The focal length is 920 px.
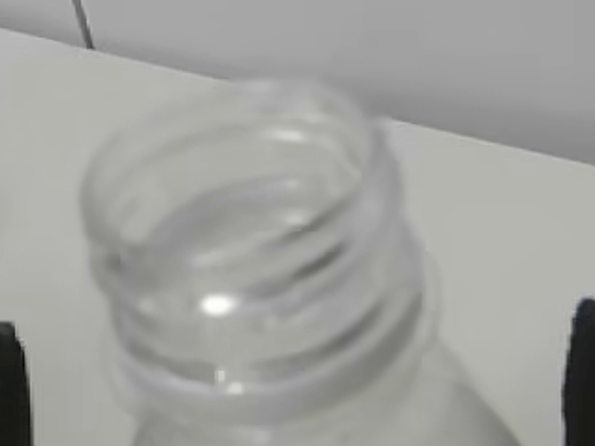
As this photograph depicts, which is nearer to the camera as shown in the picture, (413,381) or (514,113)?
(413,381)

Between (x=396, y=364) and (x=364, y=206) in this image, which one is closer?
(x=396, y=364)

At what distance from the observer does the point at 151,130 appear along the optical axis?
43.2 centimetres

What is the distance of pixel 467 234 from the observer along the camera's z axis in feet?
1.11

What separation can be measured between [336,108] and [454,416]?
187 millimetres

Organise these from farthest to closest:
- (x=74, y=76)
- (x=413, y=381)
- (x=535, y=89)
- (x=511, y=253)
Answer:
(x=74, y=76), (x=535, y=89), (x=511, y=253), (x=413, y=381)

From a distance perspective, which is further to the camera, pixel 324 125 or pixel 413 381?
pixel 324 125

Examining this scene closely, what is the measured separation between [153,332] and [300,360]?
0.185ft

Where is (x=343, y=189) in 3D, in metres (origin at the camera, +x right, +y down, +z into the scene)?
(0.019, -0.014, 0.371)

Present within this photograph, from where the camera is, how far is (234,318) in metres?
0.32

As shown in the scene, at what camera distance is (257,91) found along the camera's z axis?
0.45 meters

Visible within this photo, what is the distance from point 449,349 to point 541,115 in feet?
0.42

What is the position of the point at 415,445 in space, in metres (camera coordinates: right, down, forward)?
(0.034, 0.064, 0.271)

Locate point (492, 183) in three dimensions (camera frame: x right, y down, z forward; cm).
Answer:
(7.6, -1.5, 35.9)

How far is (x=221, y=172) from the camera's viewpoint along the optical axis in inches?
15.58

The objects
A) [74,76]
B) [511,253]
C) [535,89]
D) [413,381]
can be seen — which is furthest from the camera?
[74,76]

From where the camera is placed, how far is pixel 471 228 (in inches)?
13.41

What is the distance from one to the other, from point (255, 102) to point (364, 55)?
59mm

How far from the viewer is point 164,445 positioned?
0.939 feet

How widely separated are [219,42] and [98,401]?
22.5cm

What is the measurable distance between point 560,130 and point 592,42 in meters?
0.04

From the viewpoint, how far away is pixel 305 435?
11.04 inches

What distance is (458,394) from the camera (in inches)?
11.13
